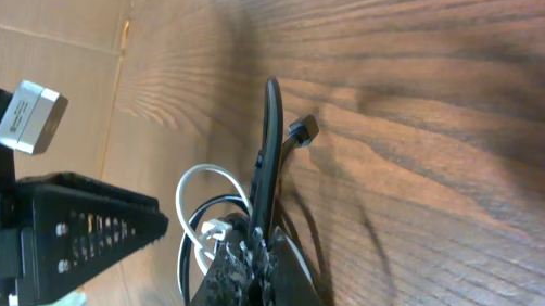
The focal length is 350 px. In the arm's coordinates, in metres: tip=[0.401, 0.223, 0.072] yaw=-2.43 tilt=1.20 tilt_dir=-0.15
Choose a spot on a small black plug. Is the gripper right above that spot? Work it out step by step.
Small black plug: at (306, 126)
Where the gripper would land: (427, 268)
Gap right in the picture ≈ -0.053 m
Gap up in the picture ≈ 0.075 m
Picture right, in the arm's axes = (cos(yaw), sin(yaw)) = (cos(-2.43), sin(-2.43)) = (-0.757, -0.653)
Picture up, in the arm's axes = (-sin(yaw), cos(yaw)) = (0.653, -0.757)
Move = gap right × picture right + gap up × picture up = -0.053 × (-0.757, -0.653) + 0.075 × (0.653, -0.757) = (0.089, -0.022) m
Target = tip + move = (0.401, 0.223) + (0.089, -0.022) = (0.490, 0.201) m
Length of the move = √(0.089² + (-0.022)²) = 0.092 m
Lined up (within 0.02 m)? 0.092 ≥ 0.02, so no
